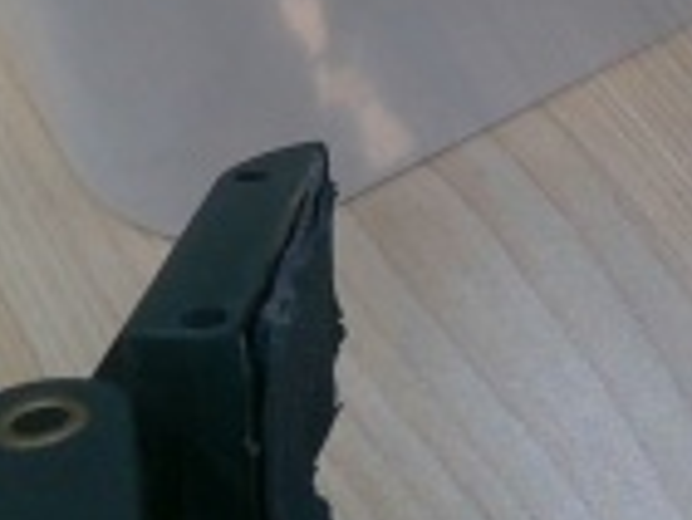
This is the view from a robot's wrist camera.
What's the z-distance of the surface at (453, 453) from the camera? The surface at (453, 453) has a depth from the camera of 17.9 centimetres.
Along the viewing direction, how far away is the surface at (419, 218)? The depth of the surface at (419, 218) is 19.3 centimetres.
What's the depth to the surface at (679, 370)? The depth at the surface at (679, 370) is 19.0 centimetres.
Length of the straight line joining the surface at (591, 56) and the surface at (419, 218)? In the real scene, the surface at (591, 56) and the surface at (419, 218) are separated by 4.7 centimetres, point to point.
